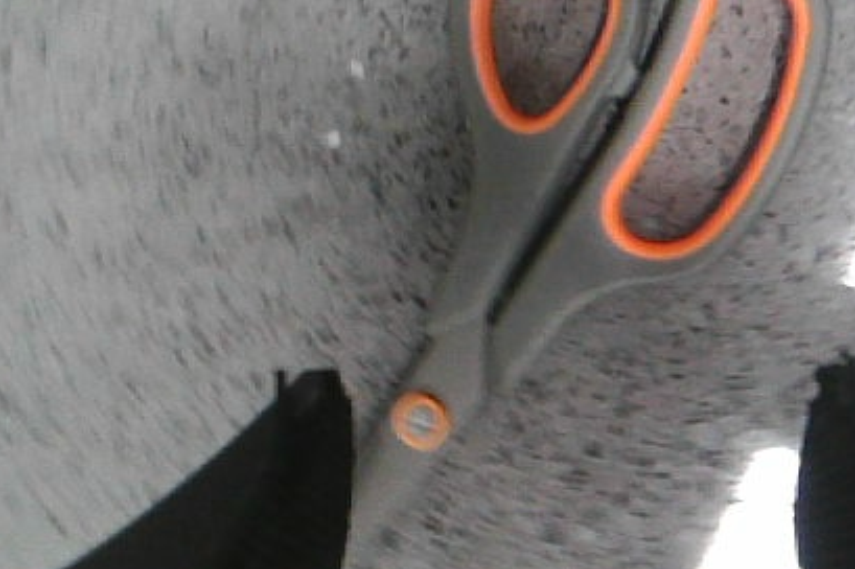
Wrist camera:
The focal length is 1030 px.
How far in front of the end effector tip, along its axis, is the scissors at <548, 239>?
9.3 centimeters

